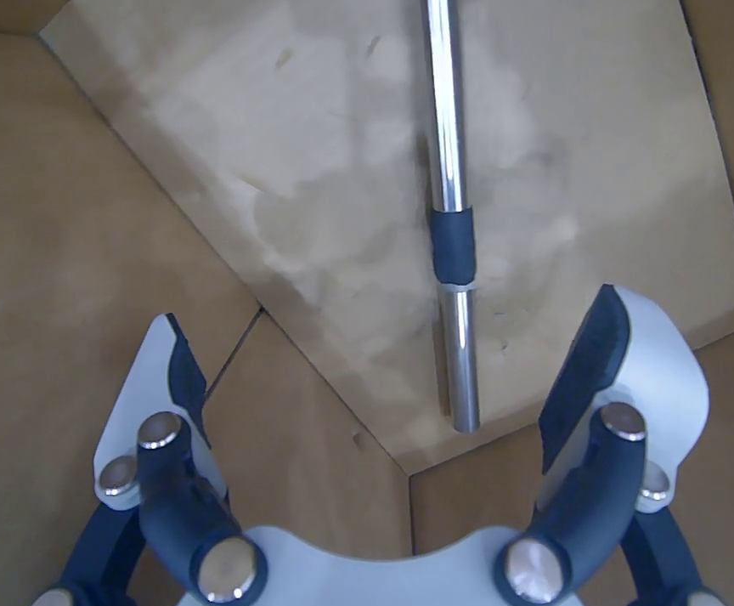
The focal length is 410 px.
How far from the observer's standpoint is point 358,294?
203 mm

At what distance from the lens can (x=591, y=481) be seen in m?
0.067

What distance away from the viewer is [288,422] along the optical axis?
185 mm

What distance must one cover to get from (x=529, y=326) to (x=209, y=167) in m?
0.169

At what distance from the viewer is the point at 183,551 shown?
2.65 inches

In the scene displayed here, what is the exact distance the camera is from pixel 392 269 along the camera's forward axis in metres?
0.196

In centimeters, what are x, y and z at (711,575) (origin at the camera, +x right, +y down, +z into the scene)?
(12.5, 10.0, 13.9)

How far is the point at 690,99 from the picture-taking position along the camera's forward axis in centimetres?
15.1

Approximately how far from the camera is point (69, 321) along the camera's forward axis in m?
0.123

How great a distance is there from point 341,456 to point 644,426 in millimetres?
158

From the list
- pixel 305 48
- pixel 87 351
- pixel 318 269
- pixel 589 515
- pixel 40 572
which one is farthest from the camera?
pixel 318 269

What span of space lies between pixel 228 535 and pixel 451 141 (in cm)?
14.3

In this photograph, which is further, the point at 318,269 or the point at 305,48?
the point at 318,269

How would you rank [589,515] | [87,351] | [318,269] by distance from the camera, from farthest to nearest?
[318,269]
[87,351]
[589,515]

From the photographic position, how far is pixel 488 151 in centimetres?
16.7

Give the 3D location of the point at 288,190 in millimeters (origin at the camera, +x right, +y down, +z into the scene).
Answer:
(-35, -47, 182)

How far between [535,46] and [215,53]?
4.98 inches

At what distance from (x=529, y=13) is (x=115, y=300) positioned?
180 mm

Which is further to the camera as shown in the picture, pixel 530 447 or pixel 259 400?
pixel 530 447

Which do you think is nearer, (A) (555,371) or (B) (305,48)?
(B) (305,48)

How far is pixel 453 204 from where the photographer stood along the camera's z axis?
0.166 metres

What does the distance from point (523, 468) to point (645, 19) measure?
0.216 metres

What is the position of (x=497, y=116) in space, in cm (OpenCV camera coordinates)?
(5.3, -7.5, 16.0)
